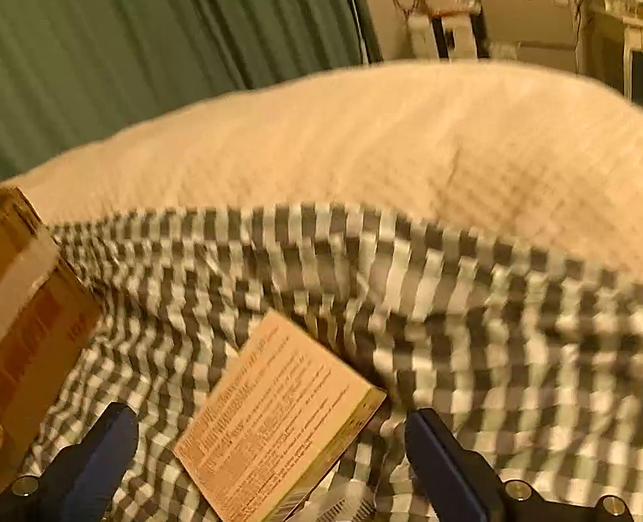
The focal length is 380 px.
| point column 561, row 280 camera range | 151 mm |
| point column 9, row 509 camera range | 45 mm |
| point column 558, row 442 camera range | 120 mm |
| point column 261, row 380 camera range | 183 mm |
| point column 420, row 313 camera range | 173 mm |
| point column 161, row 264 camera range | 247 mm |
